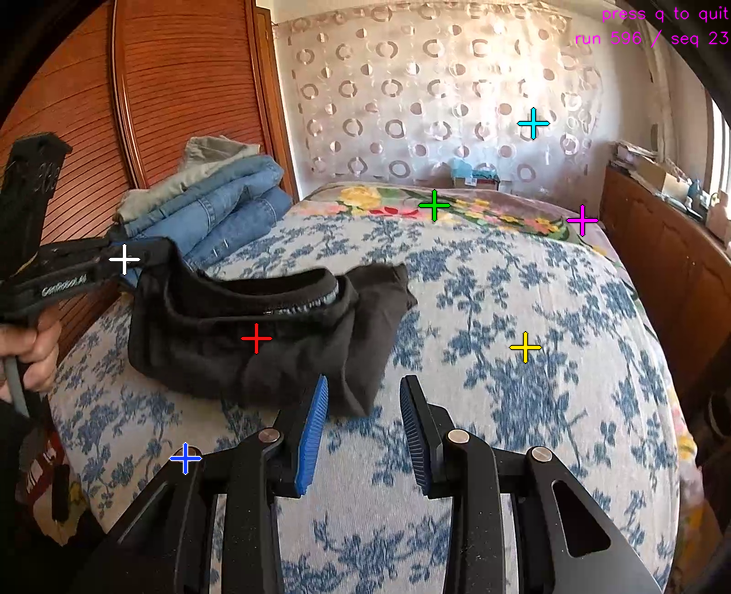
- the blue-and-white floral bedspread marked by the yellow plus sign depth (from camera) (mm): 193
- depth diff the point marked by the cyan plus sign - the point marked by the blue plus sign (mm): 1252
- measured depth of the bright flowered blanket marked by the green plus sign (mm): 1126
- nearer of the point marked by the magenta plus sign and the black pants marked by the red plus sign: black pants marked by the red plus sign
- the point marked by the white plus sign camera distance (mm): 140
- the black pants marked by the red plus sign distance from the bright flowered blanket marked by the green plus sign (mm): 1124
